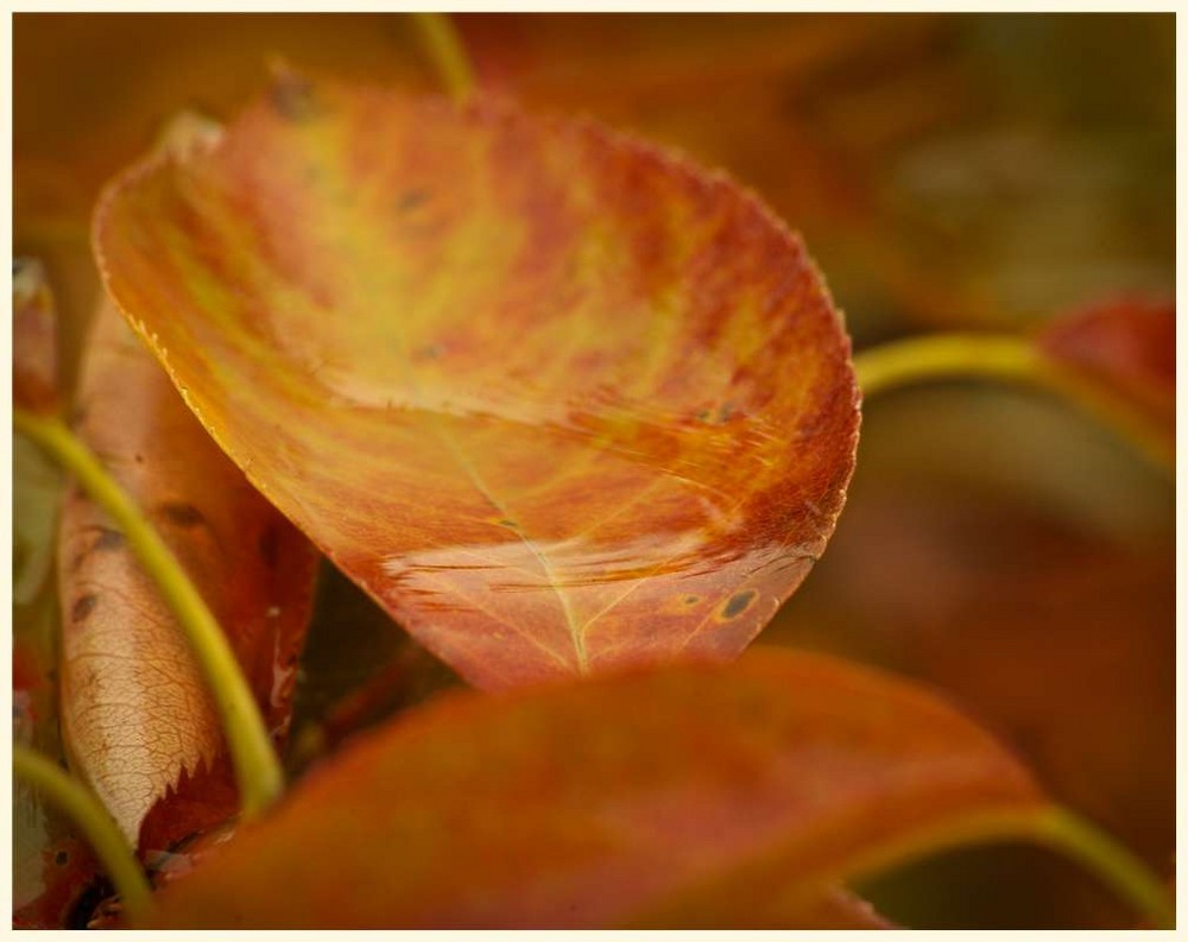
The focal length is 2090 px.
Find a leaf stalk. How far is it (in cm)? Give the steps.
Pixel: (88, 824)
Edges: (17, 744), (152, 908)
Size in pixels = √((152 − 17)² + (908 − 744)²) = 212 px
Real size ≈ 1.3 cm
Depth = focal length × real size ÷ size in pixels = 2090 × 1.3 ÷ 212 = 12.8 cm
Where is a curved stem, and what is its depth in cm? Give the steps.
Pixel: (184, 608)
Edges: (20, 409), (280, 790)
Size in pixels = √((280 − 20)² + (790 − 409)²) = 461 px
Real size ≈ 3.0 cm
Depth = focal length × real size ÷ size in pixels = 2090 × 3.0 ÷ 461 = 13.6 cm
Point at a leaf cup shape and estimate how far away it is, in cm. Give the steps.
Pixel: (499, 366)
Edges: (125, 176), (826, 538)
Size in pixels = √((826 − 125)² + (538 − 176)²) = 789 px
Real size ≈ 5.2 cm
Depth = focal length × real size ÷ size in pixels = 2090 × 5.2 ÷ 789 = 13.8 cm
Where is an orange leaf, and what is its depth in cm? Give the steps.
Pixel: (615, 803)
Edges: (158, 898), (1002, 750)
Size in pixels = √((1002 − 158)² + (898 − 750)²) = 857 px
Real size ≈ 4.6 cm
Depth = focal length × real size ÷ size in pixels = 2090 × 4.6 ÷ 857 = 11.2 cm
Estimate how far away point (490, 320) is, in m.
0.14
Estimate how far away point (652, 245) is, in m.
0.14
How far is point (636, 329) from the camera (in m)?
0.14
